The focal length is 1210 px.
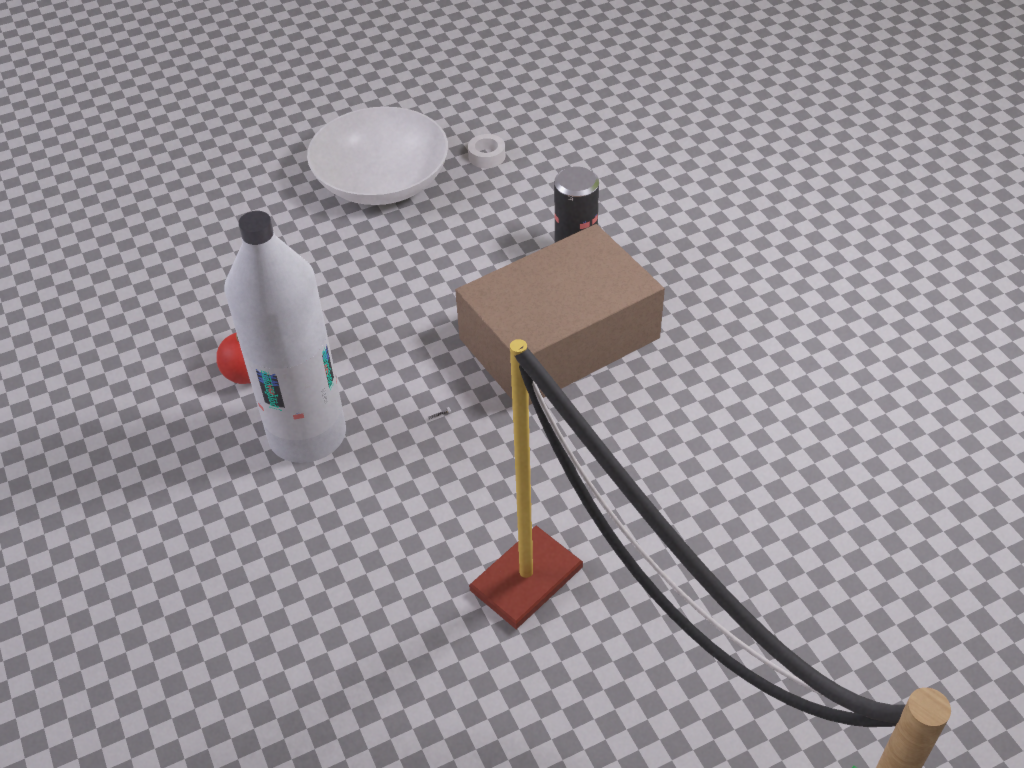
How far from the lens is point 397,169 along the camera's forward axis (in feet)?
5.40

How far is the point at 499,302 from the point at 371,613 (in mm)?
380

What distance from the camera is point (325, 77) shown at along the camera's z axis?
179.9 cm

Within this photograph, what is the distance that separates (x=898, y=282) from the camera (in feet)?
4.86

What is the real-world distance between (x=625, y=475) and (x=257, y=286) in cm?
41.2

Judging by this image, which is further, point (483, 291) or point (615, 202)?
point (615, 202)

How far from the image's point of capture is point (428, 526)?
4.147 feet

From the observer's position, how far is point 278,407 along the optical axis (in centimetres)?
125.4

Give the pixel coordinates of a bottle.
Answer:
[284,344]

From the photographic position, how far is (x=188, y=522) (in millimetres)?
1276

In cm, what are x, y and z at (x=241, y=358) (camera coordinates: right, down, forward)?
(-30.5, -2.9, 136.1)

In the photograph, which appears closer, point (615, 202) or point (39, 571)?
point (39, 571)

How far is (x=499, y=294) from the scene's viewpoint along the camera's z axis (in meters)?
1.37

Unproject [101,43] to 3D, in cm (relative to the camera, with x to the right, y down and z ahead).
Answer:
(-63.8, -52.9, 187.5)

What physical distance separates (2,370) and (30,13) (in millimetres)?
790

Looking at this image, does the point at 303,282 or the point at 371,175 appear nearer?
the point at 303,282

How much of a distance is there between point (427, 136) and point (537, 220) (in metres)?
0.21

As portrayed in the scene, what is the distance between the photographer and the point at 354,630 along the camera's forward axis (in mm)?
1186
